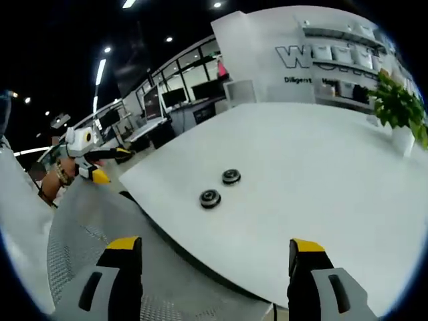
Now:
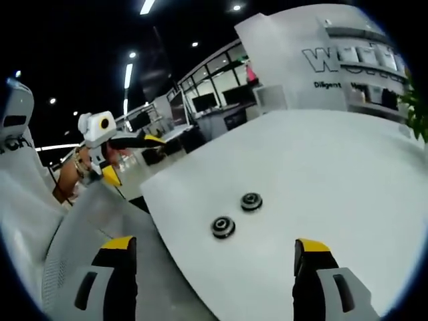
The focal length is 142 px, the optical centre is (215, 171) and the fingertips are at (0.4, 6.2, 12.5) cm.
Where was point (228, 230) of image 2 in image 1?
[215, 200]
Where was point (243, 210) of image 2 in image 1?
[224, 184]
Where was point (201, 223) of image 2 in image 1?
[188, 197]
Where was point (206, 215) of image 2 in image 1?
[192, 189]
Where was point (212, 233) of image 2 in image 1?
[201, 203]
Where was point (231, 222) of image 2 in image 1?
[217, 194]
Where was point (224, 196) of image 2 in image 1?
[206, 174]
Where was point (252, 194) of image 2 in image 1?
[231, 170]
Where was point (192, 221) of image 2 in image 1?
[180, 197]
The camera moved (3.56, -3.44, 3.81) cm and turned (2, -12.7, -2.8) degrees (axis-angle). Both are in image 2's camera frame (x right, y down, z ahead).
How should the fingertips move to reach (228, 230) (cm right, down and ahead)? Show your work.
Match in image 1: (215, 200)
Lens distortion: too large to triangulate
Depth ≈ 22.2 cm
Right of the camera ≈ 2.2 cm
Down from the camera ≈ 9.9 cm
From the fingertips = (right, down, depth) − fingertips = (2.2, 9.9, 22.2) − (0.4, 6.2, 12.5) = (1.8, 3.7, 9.7) cm
Would closing now pinch that exact spot? no
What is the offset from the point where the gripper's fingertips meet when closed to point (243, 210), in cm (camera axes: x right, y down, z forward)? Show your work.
Match in image 1: (224, 184)
Lens distortion: too large to triangulate
Depth ≈ 27.5 cm
Right of the camera ≈ 5.5 cm
Down from the camera ≈ 8.1 cm
From the fingertips = (right, down, depth) − fingertips = (5.5, 8.1, 27.5) − (0.4, 6.2, 12.5) = (5.1, 1.9, 15.0) cm
Would closing now pinch that exact spot? no
